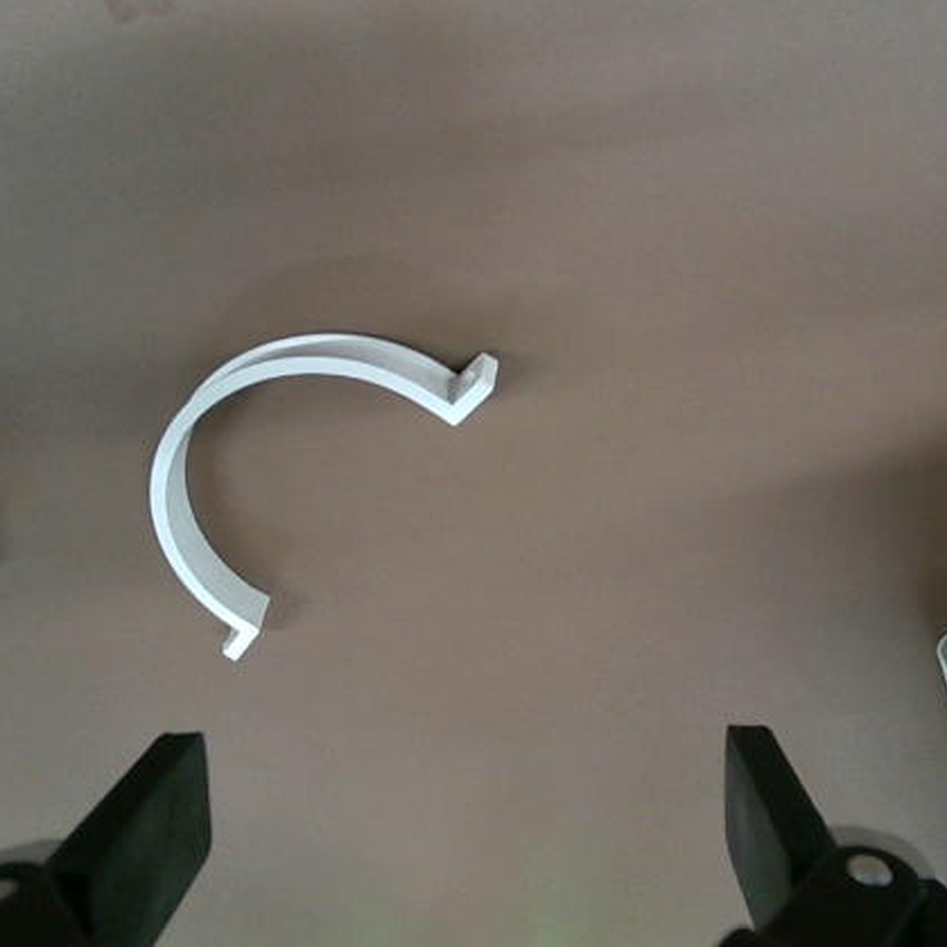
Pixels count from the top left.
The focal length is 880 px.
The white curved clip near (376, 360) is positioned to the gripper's left.
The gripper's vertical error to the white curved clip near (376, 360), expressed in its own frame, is 0.067 meters up.
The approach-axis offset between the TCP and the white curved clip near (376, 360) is 0.199 meters.
